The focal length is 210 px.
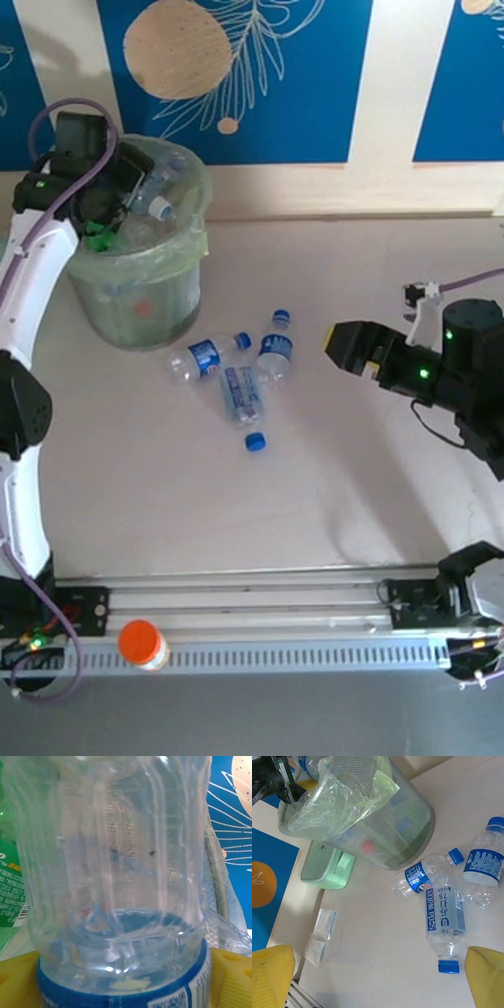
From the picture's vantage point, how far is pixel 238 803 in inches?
9.25

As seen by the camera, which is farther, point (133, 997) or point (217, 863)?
point (217, 863)

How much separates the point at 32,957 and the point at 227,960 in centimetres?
7.5

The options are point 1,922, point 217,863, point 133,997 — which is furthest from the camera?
point 217,863

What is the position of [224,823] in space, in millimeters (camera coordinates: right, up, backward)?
(126, 74, -263)

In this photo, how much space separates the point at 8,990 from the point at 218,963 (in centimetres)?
7.3

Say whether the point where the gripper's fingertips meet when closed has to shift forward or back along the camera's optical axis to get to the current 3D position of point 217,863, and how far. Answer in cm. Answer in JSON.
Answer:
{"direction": "forward", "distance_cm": 5.2}

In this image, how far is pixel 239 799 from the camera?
0.755ft

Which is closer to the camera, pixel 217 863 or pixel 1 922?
pixel 1 922

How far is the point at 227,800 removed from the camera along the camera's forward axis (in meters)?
0.237

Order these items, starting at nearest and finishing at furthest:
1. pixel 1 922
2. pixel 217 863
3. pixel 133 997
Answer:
pixel 133 997 → pixel 1 922 → pixel 217 863

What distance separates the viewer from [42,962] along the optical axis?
0.262 feet

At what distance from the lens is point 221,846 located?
0.292 m

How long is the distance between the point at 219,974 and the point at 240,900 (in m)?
0.340

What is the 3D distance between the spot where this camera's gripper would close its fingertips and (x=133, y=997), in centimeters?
3.8

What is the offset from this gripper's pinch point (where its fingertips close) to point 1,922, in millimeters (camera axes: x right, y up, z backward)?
(-51, 18, 11)

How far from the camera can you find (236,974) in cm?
6.8

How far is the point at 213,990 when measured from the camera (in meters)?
0.085

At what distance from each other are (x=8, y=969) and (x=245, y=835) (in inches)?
11.35

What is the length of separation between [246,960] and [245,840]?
239 mm

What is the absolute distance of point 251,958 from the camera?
0.078m

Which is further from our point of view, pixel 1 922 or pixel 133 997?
pixel 1 922

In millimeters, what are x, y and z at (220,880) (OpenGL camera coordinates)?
(67, 1, -147)

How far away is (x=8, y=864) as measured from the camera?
0.253 feet

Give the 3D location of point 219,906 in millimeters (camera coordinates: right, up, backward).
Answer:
(67, -17, -148)

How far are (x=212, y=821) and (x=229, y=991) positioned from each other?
24.0 centimetres
